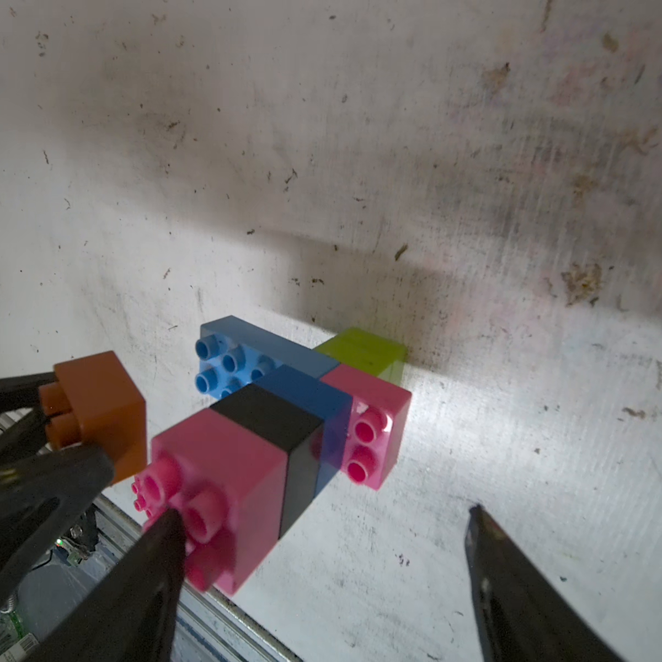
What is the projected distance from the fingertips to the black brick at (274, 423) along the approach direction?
~2.7 centimeters
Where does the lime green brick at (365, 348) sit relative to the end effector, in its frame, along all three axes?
1.7 centimeters right / 0.0 centimeters up / 8.8 centimeters forward
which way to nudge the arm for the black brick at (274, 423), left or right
left
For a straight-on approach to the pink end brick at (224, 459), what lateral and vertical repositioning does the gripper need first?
2.8 centimeters left / 1.3 centimeters up
